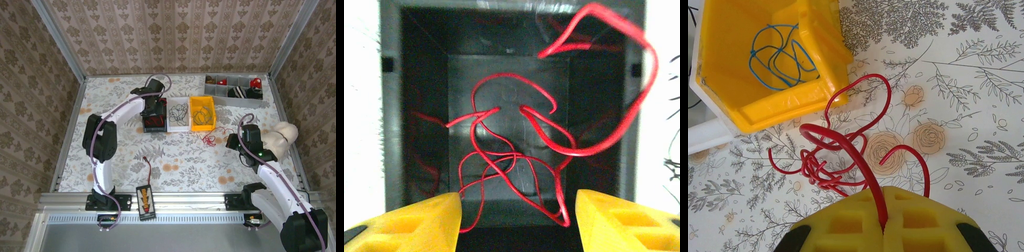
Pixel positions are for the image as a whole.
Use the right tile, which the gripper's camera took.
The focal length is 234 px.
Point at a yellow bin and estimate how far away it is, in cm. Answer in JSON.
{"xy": [816, 19], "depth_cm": 17.8}
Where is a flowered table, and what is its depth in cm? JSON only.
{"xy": [998, 85], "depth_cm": 18.0}
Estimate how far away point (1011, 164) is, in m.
0.163
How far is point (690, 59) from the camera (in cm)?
31.5
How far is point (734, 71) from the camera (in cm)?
23.1
